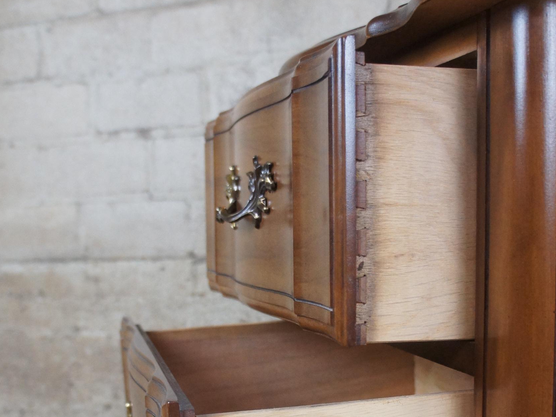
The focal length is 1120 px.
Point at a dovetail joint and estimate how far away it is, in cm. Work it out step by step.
Pixel: (362, 192)
Endpoints: (362, 53), (362, 341)
Apparent size = 341 - 53 = 288 px
Real size ≈ 16.0 cm
Depth = focal length × real size / apparent size = 1120 × 16.0 / 288 = 62.2 cm
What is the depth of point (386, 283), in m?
0.636
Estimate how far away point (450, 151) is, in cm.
63.6
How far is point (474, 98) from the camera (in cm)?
63.5
